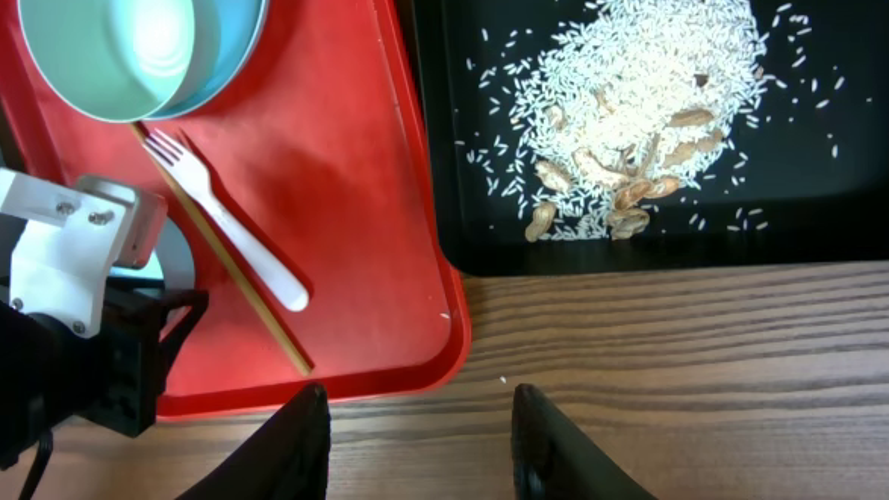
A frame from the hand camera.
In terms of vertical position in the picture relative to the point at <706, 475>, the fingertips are further up.
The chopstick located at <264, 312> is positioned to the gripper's left.
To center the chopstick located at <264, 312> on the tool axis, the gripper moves 11 centimeters to the left and 13 centimeters down.
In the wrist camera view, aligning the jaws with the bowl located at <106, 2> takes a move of 21 centimeters to the left and 7 centimeters up.
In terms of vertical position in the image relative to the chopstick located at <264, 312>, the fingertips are further down.
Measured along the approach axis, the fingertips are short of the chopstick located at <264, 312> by 23 centimeters.
